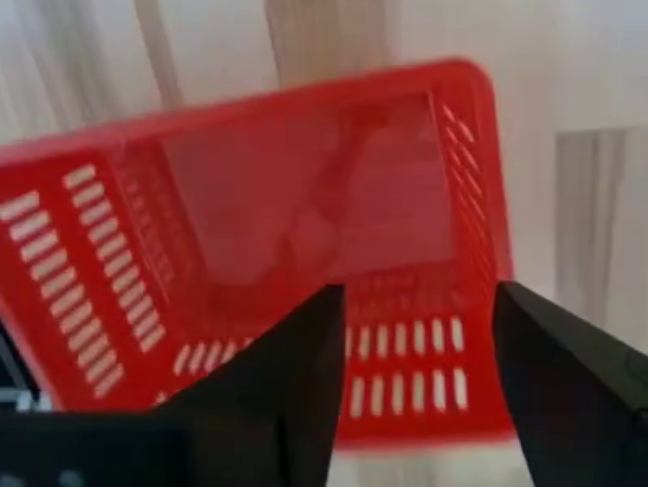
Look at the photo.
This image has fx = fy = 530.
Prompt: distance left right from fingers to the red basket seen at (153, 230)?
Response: 96 mm to the left

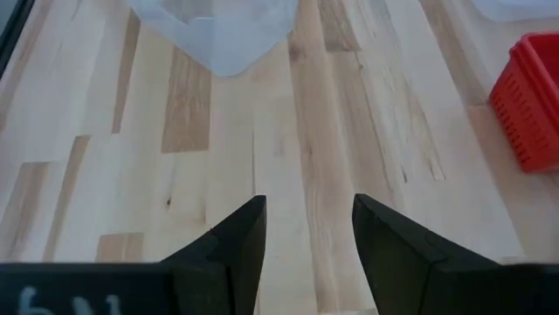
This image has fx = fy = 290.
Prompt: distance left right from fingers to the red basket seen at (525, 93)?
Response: 195 mm to the right

